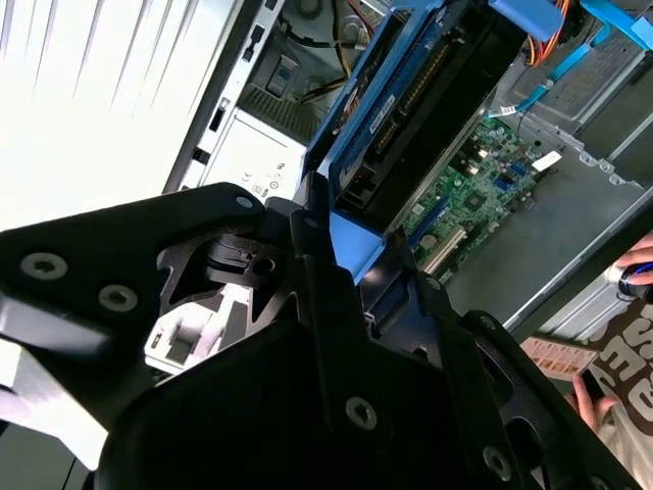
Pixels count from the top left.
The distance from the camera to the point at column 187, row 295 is 10 centimetres.
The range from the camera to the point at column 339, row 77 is 42 centimetres.
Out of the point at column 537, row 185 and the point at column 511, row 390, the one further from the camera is the point at column 537, row 185.
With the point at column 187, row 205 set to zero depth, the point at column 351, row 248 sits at 4 centimetres.
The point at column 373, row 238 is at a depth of 13 centimetres.
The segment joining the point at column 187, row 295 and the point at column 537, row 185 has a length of 48 centimetres.
